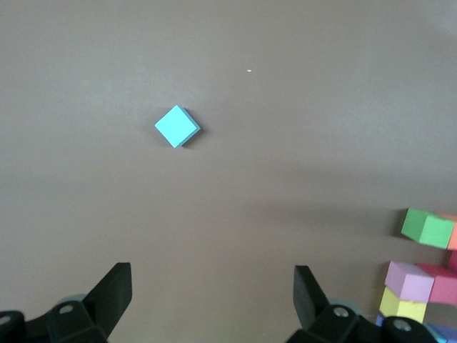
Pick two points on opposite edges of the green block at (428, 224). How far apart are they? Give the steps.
Real size ≈ 6.5 cm
Opposite edges: (422, 244), (432, 214)
Size in pixels = sqrt((432 - 422)^2 + (244 - 214)^2) = 32 px
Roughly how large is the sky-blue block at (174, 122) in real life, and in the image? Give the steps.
Real size ≈ 6.4 cm
Opposite edges: (166, 113), (188, 139)
Size in pixels = sqrt((188 - 166)^2 + (139 - 113)^2) = 34 px
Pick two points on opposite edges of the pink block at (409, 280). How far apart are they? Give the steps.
Real size ≈ 8.0 cm
Opposite edges: (405, 299), (413, 265)
Size in pixels = sqrt((413 - 405)^2 + (299 - 265)^2) = 35 px
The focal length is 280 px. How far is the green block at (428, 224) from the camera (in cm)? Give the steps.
Distance = focal length * real size / size in pixels = 280 * 6.5 / 32 = 56.9 cm
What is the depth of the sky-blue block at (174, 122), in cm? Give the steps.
Distance = focal length * real size / size in pixels = 280 * 6.4 / 34 = 52.7 cm
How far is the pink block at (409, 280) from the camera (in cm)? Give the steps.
Distance = focal length * real size / size in pixels = 280 * 8.0 / 35 = 64.0 cm
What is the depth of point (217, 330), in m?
0.670
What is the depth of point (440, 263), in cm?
64.0
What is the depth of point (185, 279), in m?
0.650
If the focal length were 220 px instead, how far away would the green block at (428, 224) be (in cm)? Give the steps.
Distance = focal length * real size / size in pixels = 220 * 6.5 / 32 = 44.7 cm
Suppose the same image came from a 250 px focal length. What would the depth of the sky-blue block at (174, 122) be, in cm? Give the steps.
Distance = focal length * real size / size in pixels = 250 * 6.4 / 34 = 47.1 cm
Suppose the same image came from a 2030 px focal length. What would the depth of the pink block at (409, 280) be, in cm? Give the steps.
Distance = focal length * real size / size in pixels = 2030 * 8.0 / 35 = 464.0 cm
